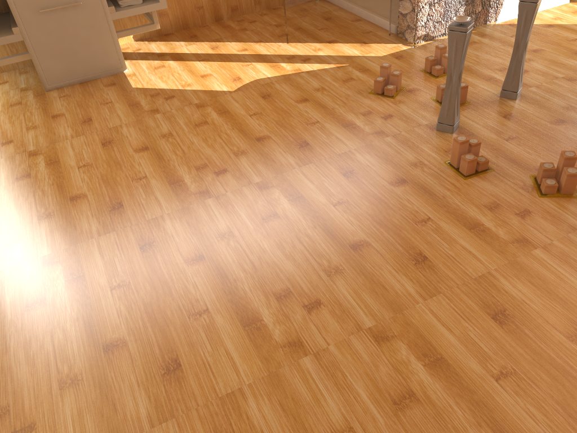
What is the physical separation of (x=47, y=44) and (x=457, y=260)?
2.47 m

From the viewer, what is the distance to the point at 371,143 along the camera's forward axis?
2180 millimetres

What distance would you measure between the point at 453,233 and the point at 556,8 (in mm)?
2380

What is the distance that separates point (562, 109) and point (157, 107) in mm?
1965

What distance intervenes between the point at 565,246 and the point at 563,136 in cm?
70

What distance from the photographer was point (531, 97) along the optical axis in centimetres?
237

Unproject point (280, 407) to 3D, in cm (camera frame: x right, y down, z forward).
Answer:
(-2, 48, 126)

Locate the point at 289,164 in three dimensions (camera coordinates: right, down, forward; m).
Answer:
(0.01, -0.22, 2.11)

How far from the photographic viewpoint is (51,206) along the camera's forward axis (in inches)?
79.7

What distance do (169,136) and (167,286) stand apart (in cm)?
98

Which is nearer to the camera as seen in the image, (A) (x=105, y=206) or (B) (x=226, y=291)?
(B) (x=226, y=291)

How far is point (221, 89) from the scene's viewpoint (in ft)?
8.95

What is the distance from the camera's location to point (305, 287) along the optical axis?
157cm

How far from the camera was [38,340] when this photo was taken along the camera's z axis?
150cm

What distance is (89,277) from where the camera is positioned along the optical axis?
1688mm

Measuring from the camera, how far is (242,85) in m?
2.75

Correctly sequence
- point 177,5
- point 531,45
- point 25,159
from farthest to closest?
1. point 177,5
2. point 531,45
3. point 25,159

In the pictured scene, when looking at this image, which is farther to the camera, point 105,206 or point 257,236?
point 105,206

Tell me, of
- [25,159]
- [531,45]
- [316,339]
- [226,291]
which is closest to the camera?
[316,339]

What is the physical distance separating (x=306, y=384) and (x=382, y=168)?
1.02 metres

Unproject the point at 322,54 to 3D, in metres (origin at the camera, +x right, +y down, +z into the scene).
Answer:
(0.20, -0.97, 2.98)

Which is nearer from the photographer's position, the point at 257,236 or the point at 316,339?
the point at 316,339

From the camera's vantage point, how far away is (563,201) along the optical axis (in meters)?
1.78
